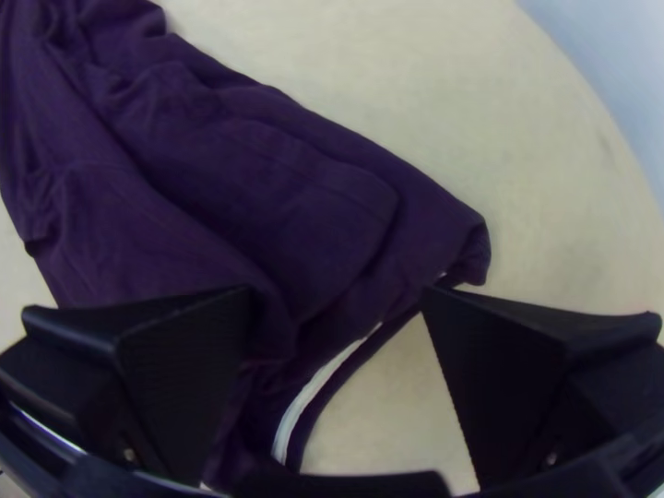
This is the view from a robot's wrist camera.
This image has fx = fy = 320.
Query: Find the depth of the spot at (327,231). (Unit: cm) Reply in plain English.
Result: The picture puts the spot at (327,231) at a depth of 13.5 cm.
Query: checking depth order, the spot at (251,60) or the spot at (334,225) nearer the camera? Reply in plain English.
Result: Comparing the spot at (251,60) with the spot at (334,225), the nearer to the camera is the spot at (334,225).
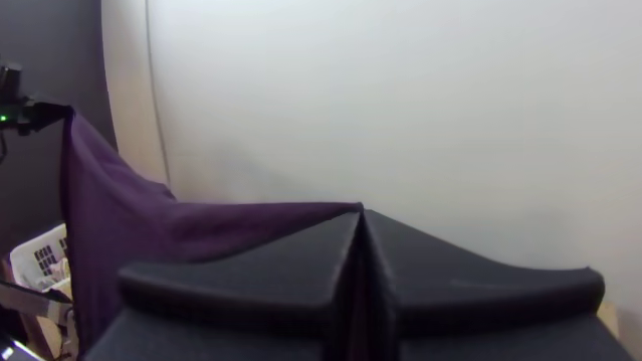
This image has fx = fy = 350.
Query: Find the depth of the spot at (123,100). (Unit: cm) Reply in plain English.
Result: The picture puts the spot at (123,100) at a depth of 148.6 cm.
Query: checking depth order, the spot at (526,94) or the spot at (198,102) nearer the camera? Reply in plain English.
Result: Comparing the spot at (526,94) with the spot at (198,102), the nearer to the camera is the spot at (526,94).
